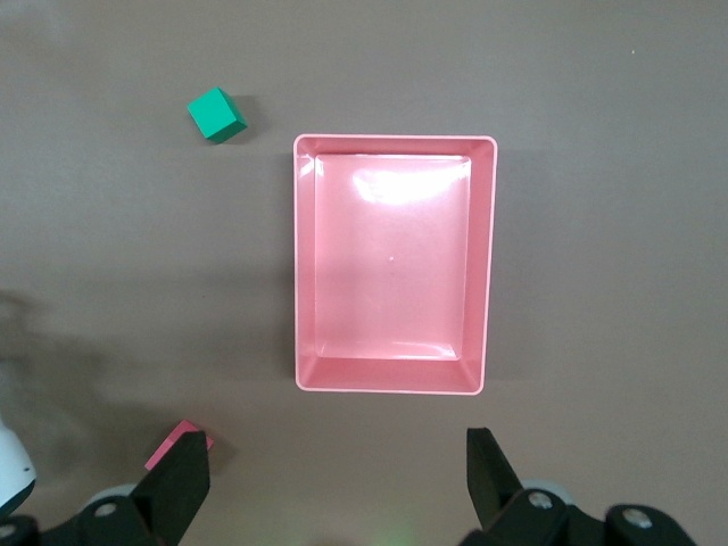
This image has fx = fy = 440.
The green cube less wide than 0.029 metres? no
